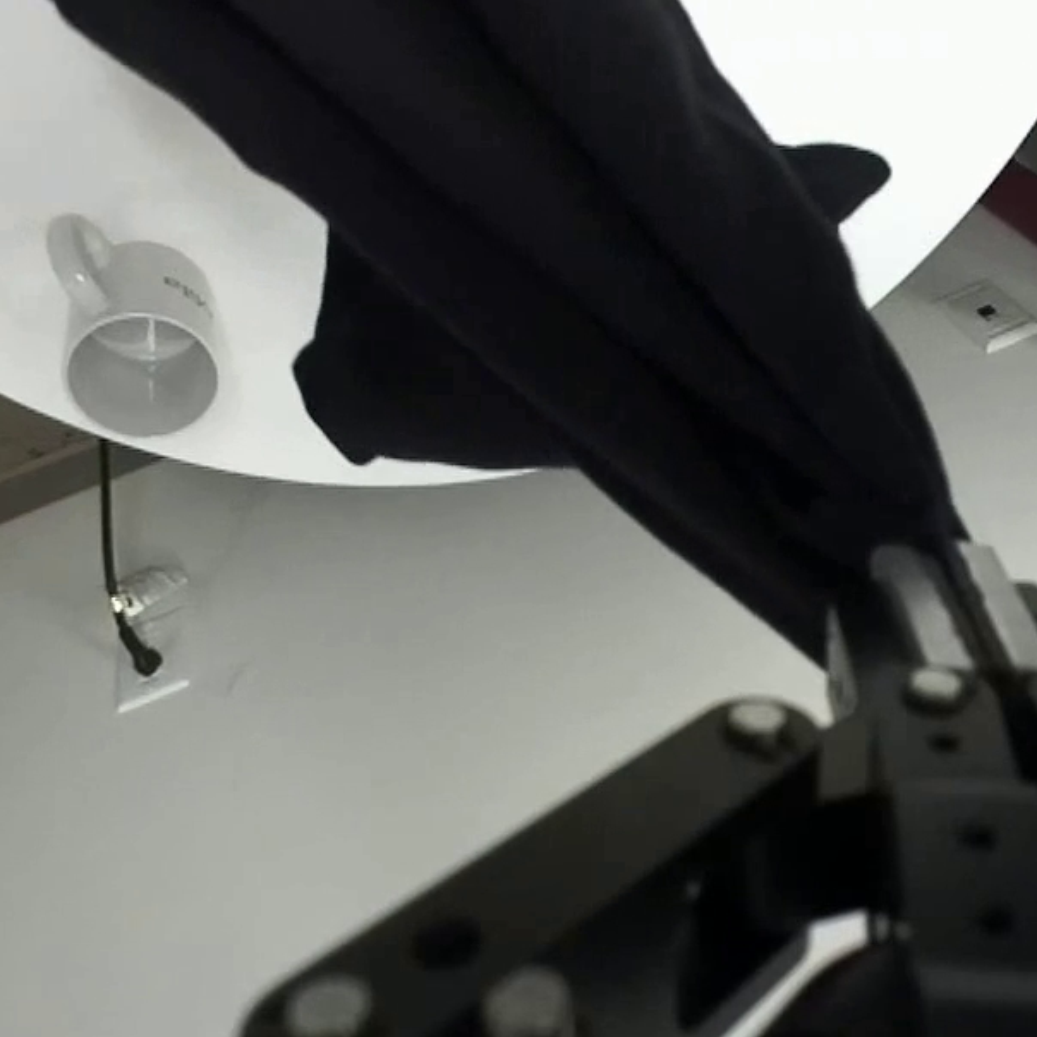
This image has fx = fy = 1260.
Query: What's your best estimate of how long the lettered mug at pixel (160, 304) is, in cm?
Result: roughly 11cm
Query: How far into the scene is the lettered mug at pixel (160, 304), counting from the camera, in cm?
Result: roughly 67cm
